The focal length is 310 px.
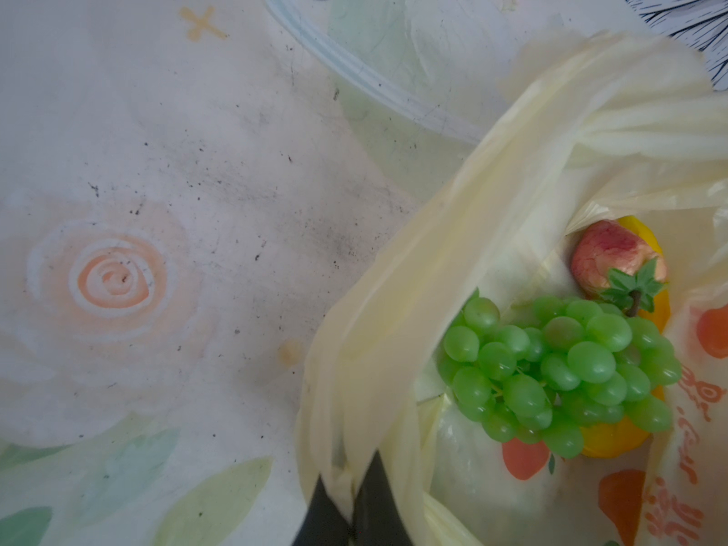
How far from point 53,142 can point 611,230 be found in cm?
32.7

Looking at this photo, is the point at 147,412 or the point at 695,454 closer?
the point at 147,412

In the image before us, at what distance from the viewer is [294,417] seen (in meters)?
0.152

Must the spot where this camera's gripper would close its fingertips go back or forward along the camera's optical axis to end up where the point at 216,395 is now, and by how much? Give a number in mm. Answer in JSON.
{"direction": "forward", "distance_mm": 45}

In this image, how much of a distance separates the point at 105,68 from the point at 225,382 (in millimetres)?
151

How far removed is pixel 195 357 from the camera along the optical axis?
13.9cm

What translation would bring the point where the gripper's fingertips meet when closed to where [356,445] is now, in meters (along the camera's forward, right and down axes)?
(-0.015, 0.002, -0.006)

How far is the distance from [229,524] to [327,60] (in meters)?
0.236

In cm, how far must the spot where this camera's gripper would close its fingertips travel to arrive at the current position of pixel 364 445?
1.6

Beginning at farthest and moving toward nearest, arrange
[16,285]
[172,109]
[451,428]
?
1. [451,428]
2. [172,109]
3. [16,285]

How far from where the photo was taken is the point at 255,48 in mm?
170

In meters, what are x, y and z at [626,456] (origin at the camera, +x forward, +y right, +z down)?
(0.219, 0.178, 0.116)

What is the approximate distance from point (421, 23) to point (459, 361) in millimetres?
224

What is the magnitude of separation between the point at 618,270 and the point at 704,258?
7.7 centimetres

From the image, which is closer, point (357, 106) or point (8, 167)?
point (8, 167)

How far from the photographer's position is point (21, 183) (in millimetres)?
122

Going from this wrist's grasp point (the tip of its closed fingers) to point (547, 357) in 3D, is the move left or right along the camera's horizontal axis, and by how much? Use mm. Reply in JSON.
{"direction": "right", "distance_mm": 104}

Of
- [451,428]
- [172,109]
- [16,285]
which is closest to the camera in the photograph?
[16,285]

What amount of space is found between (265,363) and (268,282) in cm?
3.8

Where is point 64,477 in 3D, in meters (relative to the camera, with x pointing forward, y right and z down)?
(0.117, -0.116, 0.074)

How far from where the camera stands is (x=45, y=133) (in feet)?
0.417

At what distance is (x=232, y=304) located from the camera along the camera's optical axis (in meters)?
0.148

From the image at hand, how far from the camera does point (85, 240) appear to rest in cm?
12.8

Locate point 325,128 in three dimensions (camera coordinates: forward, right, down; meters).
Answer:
(0.180, -0.023, -0.081)

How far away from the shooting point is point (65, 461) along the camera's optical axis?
117 millimetres

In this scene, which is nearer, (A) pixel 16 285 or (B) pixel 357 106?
(A) pixel 16 285

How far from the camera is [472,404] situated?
0.524ft
